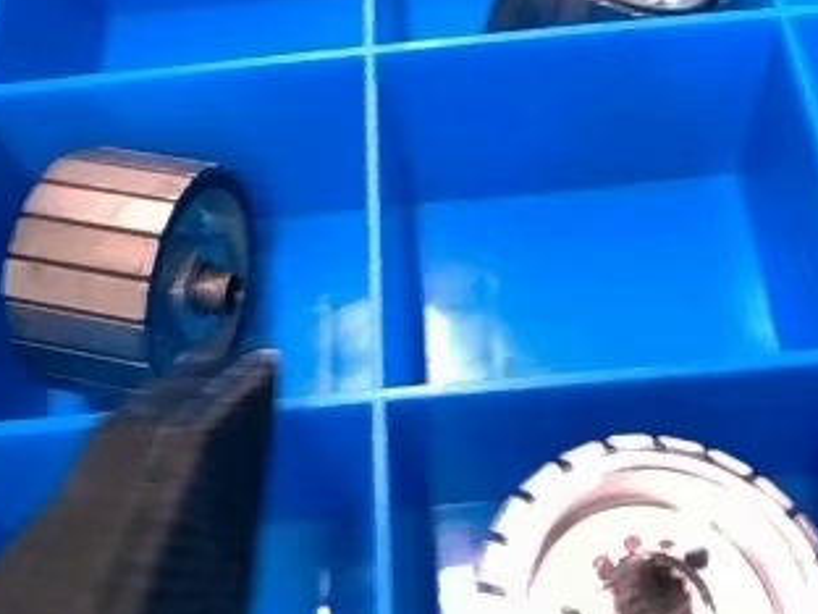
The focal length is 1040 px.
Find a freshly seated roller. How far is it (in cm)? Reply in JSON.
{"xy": [127, 287], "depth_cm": 12.1}
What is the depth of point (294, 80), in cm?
13.7
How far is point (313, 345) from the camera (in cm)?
14.8
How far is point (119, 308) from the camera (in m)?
0.121
